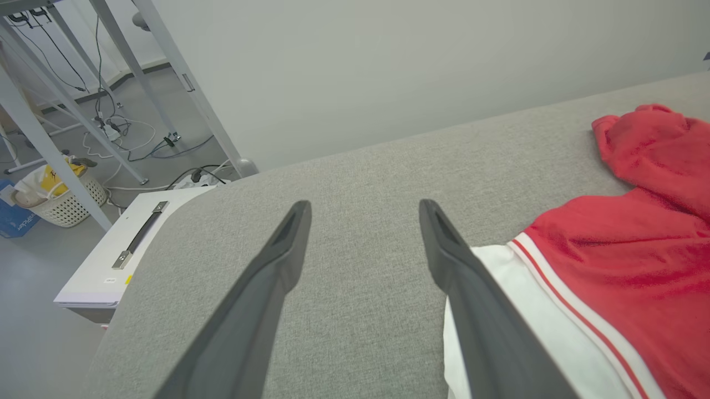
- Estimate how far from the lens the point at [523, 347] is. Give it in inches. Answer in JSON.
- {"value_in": 2.1}
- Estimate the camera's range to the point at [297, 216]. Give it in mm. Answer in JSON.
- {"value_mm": 91}
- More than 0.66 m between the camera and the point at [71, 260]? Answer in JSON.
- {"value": true}
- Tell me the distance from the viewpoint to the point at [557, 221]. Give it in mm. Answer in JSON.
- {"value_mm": 217}
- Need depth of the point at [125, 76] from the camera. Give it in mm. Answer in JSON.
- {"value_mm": 2425}
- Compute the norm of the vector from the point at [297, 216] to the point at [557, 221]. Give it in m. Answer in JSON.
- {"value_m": 0.225}
